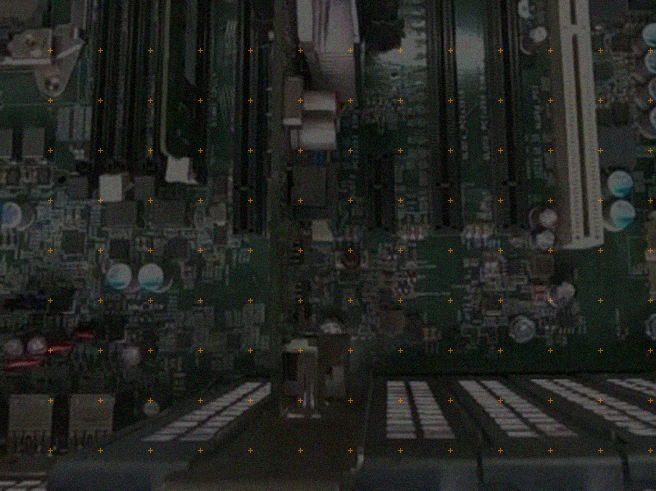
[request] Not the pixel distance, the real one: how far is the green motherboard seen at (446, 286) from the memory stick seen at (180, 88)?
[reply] 101mm
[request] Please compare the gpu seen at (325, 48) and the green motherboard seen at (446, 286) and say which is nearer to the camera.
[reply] The gpu
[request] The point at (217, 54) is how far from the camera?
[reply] 214mm
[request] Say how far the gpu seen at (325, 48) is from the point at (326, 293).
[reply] 90mm
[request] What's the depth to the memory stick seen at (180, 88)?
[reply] 191mm
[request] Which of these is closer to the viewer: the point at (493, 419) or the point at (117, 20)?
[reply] The point at (493, 419)
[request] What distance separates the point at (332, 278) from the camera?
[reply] 205mm
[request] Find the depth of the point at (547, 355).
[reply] 198mm
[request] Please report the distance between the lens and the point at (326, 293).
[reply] 205mm
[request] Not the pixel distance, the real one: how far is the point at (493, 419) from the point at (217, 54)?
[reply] 149mm
